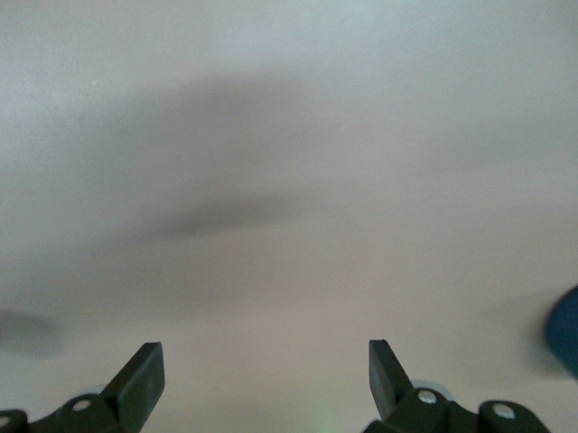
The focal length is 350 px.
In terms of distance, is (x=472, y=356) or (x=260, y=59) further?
(x=472, y=356)

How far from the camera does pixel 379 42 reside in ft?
1.08

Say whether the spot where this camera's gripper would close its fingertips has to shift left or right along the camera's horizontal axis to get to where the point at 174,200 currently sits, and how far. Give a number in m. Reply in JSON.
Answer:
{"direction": "left", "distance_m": 0.122}

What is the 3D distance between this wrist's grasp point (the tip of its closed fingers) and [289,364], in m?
0.38

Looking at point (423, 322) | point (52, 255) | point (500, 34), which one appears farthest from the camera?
point (423, 322)

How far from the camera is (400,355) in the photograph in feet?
1.64

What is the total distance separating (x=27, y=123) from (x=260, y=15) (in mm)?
265

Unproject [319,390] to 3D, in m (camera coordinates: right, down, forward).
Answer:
(0.043, 0.263, 0.530)

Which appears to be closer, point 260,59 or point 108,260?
point 260,59

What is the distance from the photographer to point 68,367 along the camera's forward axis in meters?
0.51

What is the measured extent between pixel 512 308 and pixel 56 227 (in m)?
0.59

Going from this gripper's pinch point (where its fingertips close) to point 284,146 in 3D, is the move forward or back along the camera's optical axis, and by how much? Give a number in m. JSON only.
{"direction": "forward", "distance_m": 0.207}

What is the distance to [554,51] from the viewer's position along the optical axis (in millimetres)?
332

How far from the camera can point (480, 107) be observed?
0.35 m

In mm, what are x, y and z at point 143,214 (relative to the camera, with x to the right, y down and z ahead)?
(-172, -4, 405)

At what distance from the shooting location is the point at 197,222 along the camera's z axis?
1.344ft

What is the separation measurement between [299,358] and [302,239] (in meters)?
0.20

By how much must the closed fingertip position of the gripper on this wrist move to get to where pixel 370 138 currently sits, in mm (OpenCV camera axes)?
(94, -143, 203)

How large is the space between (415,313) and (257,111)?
1.082 feet

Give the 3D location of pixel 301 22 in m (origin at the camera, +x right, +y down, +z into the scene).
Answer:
(0.009, -0.182, 0.321)

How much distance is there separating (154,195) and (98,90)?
0.12 metres

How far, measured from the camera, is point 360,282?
44.5 centimetres

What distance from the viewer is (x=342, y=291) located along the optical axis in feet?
1.48

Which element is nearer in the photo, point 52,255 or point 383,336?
point 52,255

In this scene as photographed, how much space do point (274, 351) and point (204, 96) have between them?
13.76 inches

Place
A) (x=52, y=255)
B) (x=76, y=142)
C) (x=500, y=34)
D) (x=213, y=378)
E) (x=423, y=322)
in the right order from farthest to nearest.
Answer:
(x=213, y=378), (x=423, y=322), (x=52, y=255), (x=76, y=142), (x=500, y=34)

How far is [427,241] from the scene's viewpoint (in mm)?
420
